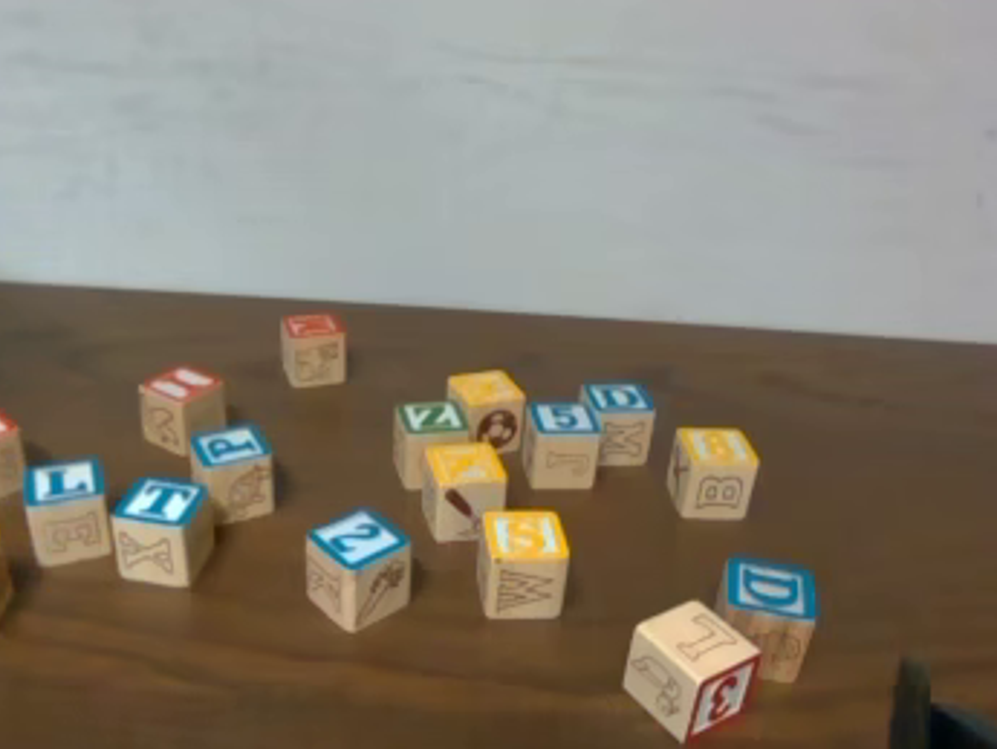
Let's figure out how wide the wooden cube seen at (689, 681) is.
Somewhere near 4.4 centimetres.
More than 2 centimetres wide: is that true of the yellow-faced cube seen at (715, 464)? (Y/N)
Y
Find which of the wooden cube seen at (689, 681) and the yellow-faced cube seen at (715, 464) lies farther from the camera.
Farther: the yellow-faced cube
